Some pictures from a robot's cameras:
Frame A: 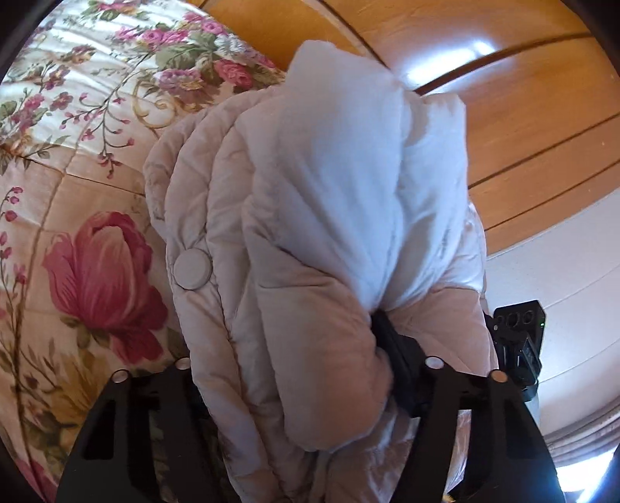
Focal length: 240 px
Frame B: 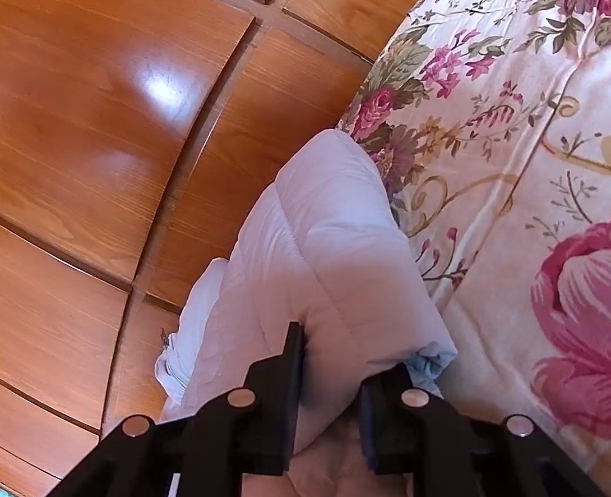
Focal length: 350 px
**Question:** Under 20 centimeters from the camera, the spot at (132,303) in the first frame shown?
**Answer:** Yes

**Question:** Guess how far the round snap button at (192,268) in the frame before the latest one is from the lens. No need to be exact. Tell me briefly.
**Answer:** Depth: 8 centimeters.

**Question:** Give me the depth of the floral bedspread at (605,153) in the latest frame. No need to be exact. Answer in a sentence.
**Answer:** I'd estimate 8 centimeters.

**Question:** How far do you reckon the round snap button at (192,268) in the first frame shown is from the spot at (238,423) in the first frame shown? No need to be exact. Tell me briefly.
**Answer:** Best guess: 6 centimeters.

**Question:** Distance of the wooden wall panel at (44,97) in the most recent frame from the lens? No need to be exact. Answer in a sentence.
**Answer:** It's 30 centimeters away.

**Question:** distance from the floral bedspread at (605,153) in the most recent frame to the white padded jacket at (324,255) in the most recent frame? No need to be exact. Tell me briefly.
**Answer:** roughly 11 centimeters

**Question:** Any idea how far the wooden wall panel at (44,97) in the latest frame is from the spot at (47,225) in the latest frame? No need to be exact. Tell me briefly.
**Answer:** About 17 centimeters.

